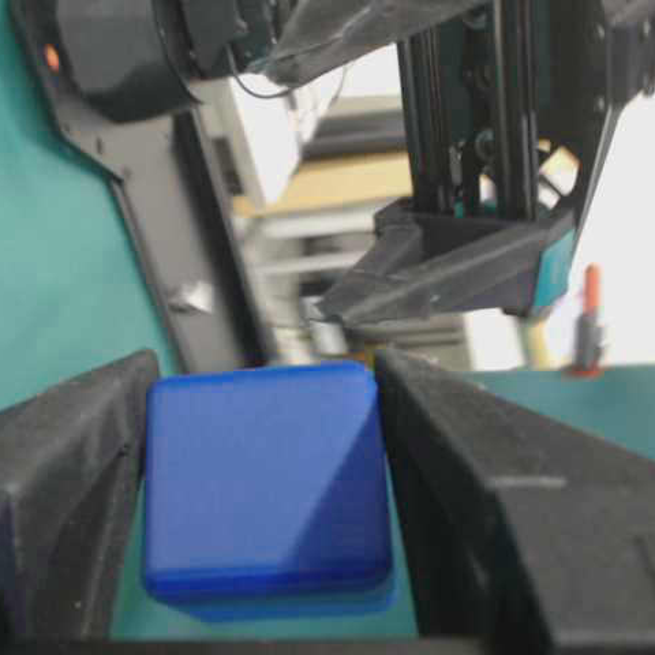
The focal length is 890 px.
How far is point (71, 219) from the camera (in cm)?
59.0
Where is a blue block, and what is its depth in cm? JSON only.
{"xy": [266, 511], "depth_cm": 13.3}
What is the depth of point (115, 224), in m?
0.632
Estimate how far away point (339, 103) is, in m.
1.739
